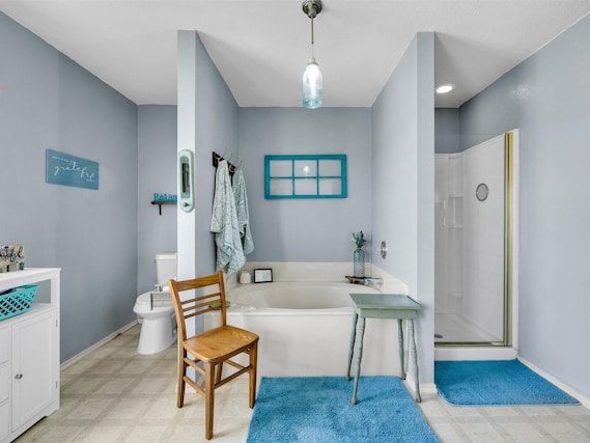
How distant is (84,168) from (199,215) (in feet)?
4.16

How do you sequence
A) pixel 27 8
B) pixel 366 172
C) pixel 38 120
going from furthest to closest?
pixel 366 172 → pixel 38 120 → pixel 27 8

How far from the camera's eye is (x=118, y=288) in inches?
112

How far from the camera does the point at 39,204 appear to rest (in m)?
2.03

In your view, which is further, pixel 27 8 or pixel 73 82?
pixel 73 82

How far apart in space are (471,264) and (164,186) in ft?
11.1

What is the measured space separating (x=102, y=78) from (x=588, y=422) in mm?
4318

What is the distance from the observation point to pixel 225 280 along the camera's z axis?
246 cm

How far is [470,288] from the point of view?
9.13 ft

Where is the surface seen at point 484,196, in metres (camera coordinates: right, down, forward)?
(1.84, -0.24, 2.59)

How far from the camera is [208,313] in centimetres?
203

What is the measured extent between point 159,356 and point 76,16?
8.19ft

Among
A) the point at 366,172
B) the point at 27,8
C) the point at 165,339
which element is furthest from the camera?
the point at 366,172

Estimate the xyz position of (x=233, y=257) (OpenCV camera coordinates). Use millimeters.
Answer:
(-506, 304, 2334)

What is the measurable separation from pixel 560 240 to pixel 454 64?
1.54 metres

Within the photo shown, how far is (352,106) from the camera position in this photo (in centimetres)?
305

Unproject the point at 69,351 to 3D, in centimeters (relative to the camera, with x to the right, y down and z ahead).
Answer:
(-179, 103, 228)

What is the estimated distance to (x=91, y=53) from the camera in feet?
7.11

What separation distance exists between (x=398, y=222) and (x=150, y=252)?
2592mm

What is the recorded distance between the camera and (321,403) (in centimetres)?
172

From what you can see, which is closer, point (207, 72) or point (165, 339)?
point (207, 72)

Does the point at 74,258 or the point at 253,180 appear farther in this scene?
the point at 253,180

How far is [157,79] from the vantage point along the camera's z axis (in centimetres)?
254
